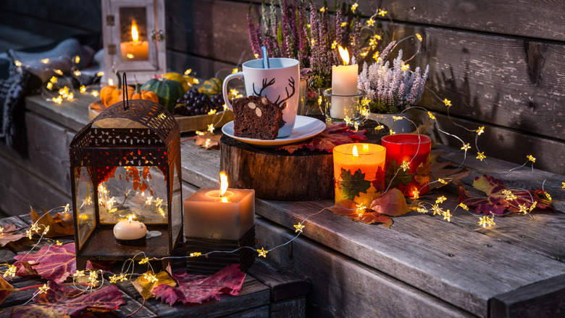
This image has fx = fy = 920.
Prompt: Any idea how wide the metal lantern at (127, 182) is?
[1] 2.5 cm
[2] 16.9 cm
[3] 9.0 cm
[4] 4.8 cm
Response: 2

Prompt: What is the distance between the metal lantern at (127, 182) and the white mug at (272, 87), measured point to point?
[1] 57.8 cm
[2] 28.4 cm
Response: 2

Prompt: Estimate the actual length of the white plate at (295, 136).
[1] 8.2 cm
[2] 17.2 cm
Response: 2

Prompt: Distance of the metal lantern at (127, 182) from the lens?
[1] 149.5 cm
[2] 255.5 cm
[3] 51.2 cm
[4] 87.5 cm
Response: 1

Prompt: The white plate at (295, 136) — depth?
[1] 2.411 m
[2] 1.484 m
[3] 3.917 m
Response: 2

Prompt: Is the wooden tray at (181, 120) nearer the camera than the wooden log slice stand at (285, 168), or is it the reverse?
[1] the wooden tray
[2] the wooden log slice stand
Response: 2

